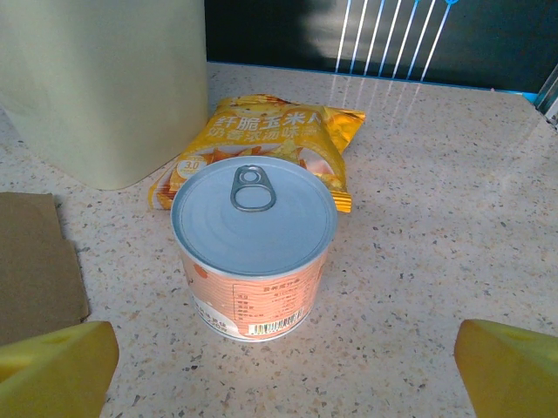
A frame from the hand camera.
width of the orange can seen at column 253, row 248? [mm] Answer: About 68 mm.
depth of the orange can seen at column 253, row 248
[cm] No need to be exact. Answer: About 14 cm.
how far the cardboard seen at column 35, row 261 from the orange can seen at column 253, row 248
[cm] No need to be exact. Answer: About 14 cm.
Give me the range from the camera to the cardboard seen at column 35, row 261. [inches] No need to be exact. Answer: About 8 in.
